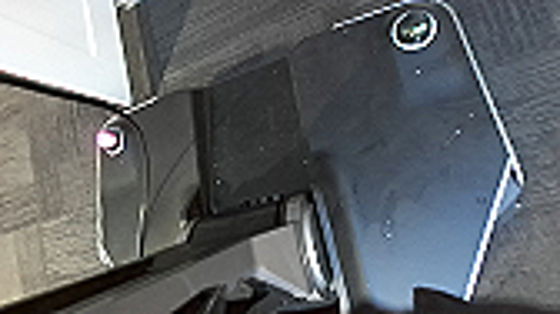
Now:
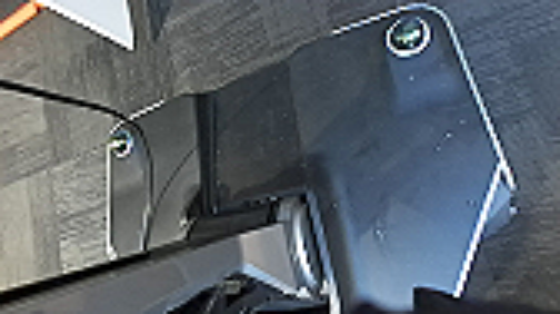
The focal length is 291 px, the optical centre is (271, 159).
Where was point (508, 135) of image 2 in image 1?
[509, 130]
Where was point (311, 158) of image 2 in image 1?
[315, 155]
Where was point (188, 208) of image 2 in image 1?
[188, 208]
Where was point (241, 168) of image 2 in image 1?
[241, 166]
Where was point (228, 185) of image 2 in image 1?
[228, 183]
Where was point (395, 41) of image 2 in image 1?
[400, 35]
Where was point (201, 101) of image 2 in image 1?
[198, 98]
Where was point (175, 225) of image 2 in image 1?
[174, 227]
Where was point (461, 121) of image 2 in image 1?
[470, 115]
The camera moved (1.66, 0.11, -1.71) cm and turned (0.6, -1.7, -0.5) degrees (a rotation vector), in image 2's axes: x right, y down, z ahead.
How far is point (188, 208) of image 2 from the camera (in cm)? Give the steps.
In image 1: (188, 208)
Lens distortion: small
Without the rotation = (188, 208) rotated by (-0.6, 1.7, 0.5) degrees = (197, 210)
Disparity in x = 197 − 188 = 9 px, too small to triangulate
Estimated depth ≈ 51.2 cm
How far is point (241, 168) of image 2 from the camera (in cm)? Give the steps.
In image 1: (241, 166)
Lens distortion: small
Without the rotation = (241, 166) rotated by (-0.6, 1.7, 0.5) degrees = (250, 169)
Disparity in x = 250 − 241 = 9 px, too small to triangulate
Estimated depth ≈ 52.7 cm
